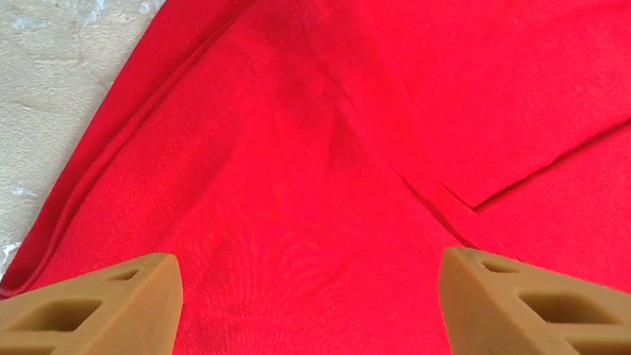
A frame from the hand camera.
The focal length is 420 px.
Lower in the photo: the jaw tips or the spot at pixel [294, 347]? In the photo, the spot at pixel [294, 347] appears lower than the jaw tips.
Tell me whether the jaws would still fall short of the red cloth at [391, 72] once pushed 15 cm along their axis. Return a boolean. False
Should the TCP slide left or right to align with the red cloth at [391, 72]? It's right for the red cloth at [391, 72].
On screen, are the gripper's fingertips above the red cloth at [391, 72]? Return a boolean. False.
